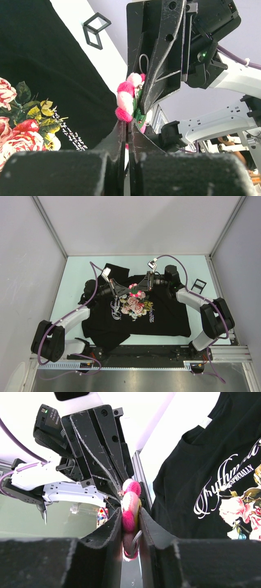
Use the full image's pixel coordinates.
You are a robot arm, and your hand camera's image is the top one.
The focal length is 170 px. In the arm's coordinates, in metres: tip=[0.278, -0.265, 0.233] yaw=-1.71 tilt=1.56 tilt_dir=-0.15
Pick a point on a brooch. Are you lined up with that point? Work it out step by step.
Brooch: pixel (124, 100)
Spot straight below the gripper: (12, 169)
Offset right in the picture ≈ -0.021 m, ignoring height (the point only appears right of the landing spot because of the viewpoint)
Offset up in the picture ≈ 0.004 m
Picture right, in the arm's axes = (cos(yaw), sin(yaw)) = (cos(-1.71), sin(-1.71)) = (-0.139, -0.990)
Picture up, in the arm's axes = (-sin(yaw), cos(yaw)) = (0.990, -0.139)
Move = offset right × picture right + offset up × picture up = -0.021 × (-0.139, -0.990) + 0.004 × (0.990, -0.139) = (0.007, 0.020) m
New position = tip + move = (0.278, -0.265) + (0.007, 0.020) = (0.285, -0.245) m
Distance to move = √(0.007² + 0.020²) = 0.021 m
Lined up (within 0.02 m)? 0.021 ≥ 0.02, so no
